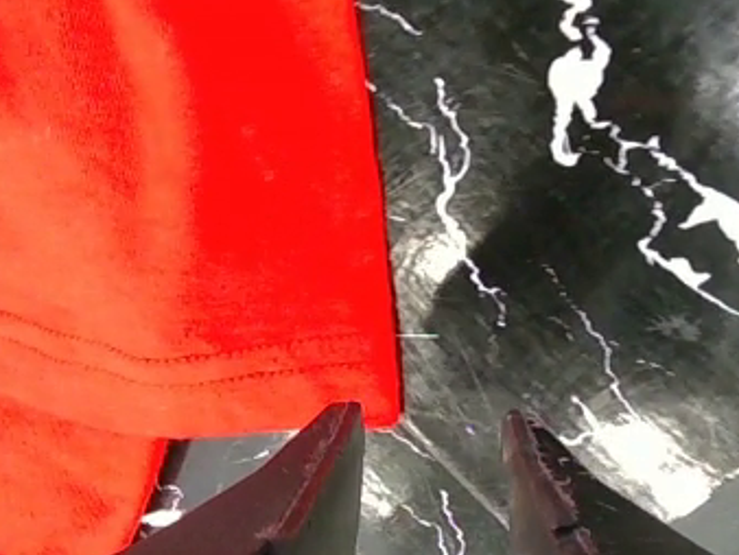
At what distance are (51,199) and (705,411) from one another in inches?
5.51

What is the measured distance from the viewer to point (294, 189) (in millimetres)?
174

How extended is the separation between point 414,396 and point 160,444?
6.3 centimetres

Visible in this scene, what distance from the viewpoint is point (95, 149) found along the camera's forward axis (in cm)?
17.7

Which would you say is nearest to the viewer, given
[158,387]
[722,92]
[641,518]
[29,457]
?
[641,518]

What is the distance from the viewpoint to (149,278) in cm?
18.1

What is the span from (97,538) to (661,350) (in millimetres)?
143

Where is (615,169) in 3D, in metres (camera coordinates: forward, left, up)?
(0.157, -0.046, 0.020)

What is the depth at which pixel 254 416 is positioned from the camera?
18.8 cm

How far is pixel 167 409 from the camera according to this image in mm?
192

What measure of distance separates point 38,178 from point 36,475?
0.079m

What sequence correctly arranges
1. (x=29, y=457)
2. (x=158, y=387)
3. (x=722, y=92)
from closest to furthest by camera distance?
1. (x=722, y=92)
2. (x=158, y=387)
3. (x=29, y=457)

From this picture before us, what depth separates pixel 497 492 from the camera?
0.183 meters

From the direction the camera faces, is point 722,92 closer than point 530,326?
Yes

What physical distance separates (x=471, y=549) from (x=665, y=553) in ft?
0.362

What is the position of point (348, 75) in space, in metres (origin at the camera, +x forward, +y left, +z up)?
(0.168, 0.004, 0.039)

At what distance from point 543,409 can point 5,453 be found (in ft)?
0.442

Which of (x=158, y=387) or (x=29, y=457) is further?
(x=29, y=457)

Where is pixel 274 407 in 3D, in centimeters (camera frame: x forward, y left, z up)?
(18.6, 2.0, -2.8)

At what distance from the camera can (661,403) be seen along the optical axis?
16.6 cm

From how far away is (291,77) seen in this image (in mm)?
170

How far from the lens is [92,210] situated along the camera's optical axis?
18.0 cm
